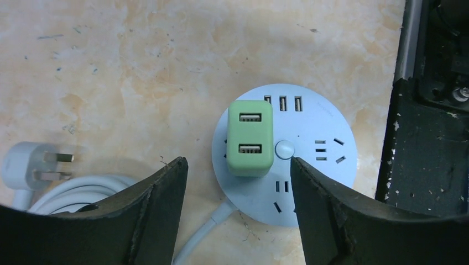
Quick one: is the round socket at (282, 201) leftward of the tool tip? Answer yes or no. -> no
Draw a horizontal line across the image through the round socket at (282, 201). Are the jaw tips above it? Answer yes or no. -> yes
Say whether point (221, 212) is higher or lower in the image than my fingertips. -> lower
